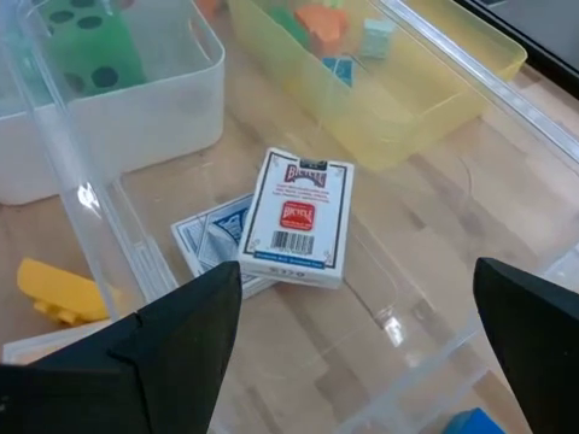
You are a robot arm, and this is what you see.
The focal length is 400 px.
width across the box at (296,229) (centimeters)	6
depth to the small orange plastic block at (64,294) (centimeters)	22
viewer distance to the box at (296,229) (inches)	10
